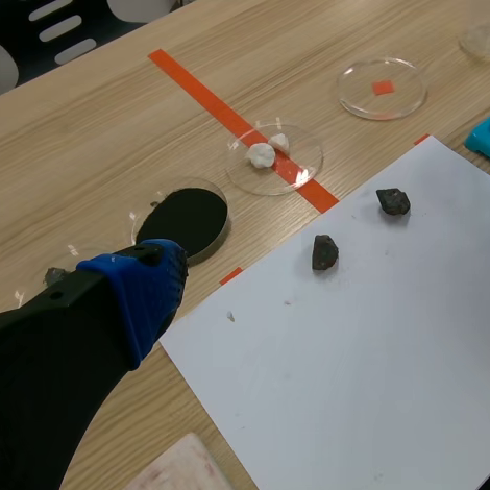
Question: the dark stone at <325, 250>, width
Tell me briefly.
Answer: The dark stone at <325, 250> is roughly 20 millimetres across.

